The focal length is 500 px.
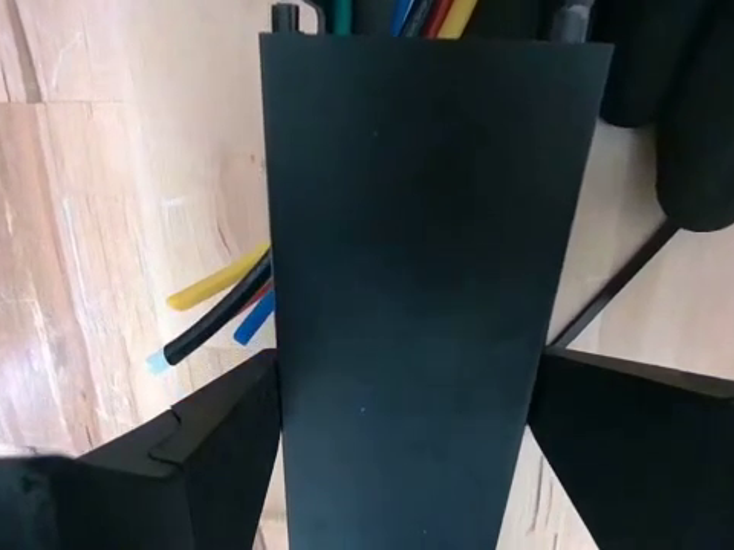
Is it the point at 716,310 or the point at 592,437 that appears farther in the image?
the point at 716,310

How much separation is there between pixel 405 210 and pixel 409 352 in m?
0.027

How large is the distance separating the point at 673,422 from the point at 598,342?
2.88 inches

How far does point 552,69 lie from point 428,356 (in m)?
0.050

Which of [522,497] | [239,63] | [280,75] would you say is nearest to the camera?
[280,75]

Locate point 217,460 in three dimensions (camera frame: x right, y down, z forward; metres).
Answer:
(-0.020, 0.025, 0.065)

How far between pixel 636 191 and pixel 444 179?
0.244 feet

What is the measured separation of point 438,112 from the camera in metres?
0.071

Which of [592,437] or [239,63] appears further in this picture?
[239,63]

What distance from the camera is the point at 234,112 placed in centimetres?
13.2

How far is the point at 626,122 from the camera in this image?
112mm

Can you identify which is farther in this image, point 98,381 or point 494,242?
point 98,381

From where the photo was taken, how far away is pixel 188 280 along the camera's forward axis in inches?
5.93

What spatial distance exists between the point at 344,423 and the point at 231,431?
32mm

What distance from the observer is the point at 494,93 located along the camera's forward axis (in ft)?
0.227

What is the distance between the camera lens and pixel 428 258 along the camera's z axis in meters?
0.081

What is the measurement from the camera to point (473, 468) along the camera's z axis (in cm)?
10.0

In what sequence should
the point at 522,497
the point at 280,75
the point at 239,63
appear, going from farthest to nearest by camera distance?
the point at 522,497 → the point at 239,63 → the point at 280,75

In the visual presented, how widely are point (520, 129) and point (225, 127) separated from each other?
0.089 metres

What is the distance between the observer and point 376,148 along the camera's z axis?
0.241 feet

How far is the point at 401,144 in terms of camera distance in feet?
0.239

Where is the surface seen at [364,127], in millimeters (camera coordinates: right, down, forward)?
(0, -21, 72)

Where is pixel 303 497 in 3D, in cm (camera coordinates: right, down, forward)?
(-1.4, 4.9, 10.7)
